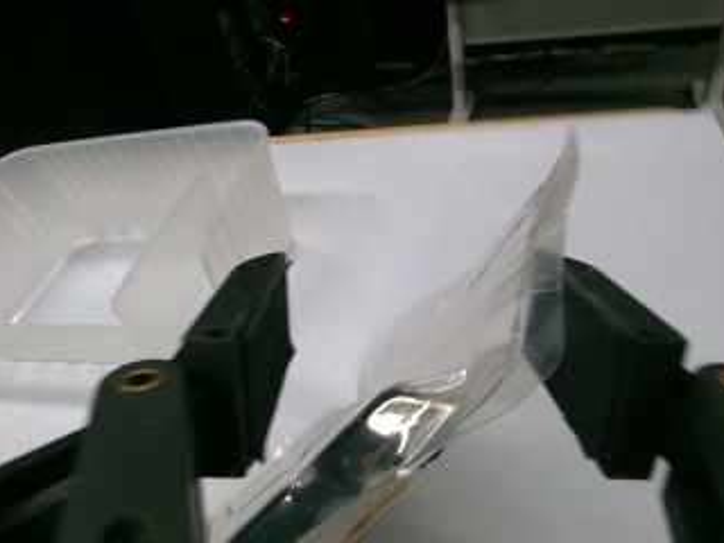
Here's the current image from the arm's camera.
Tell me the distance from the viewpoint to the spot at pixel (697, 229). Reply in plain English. Somewhere near 0.29 meters.
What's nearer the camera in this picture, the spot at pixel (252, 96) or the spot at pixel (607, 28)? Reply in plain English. That would be the spot at pixel (607, 28).
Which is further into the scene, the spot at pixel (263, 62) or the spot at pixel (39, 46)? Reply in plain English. The spot at pixel (263, 62) is more distant.
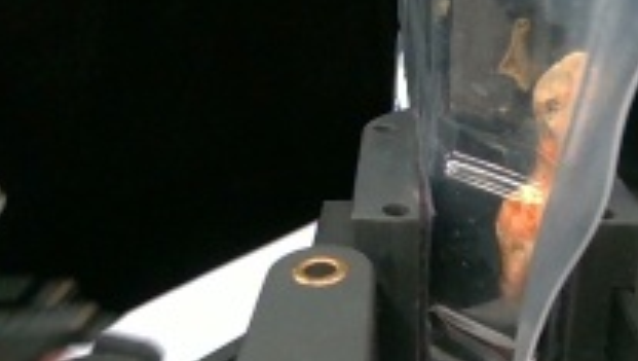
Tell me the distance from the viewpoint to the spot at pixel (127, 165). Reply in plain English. Somewhere near 1.24 meters.
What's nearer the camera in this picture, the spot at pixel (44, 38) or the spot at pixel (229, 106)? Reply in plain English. That would be the spot at pixel (44, 38).
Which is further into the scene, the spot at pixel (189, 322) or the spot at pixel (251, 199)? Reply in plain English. The spot at pixel (251, 199) is more distant.
